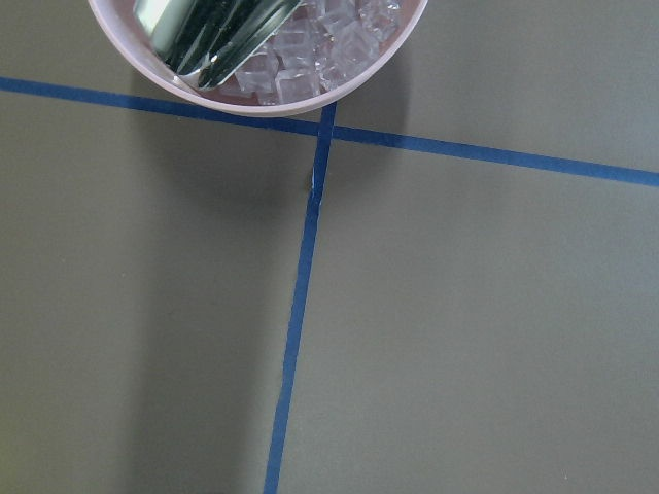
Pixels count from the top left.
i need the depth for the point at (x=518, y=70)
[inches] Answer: Estimated at 13.9 in.
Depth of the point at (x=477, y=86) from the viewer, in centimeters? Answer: Looks like 35.2 cm.
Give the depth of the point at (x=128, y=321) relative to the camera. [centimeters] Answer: Around 35.7 cm.
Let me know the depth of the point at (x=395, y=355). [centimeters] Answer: The depth is 35.6 cm.
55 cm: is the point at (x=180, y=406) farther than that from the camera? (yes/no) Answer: No
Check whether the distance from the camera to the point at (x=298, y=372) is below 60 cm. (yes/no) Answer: Yes
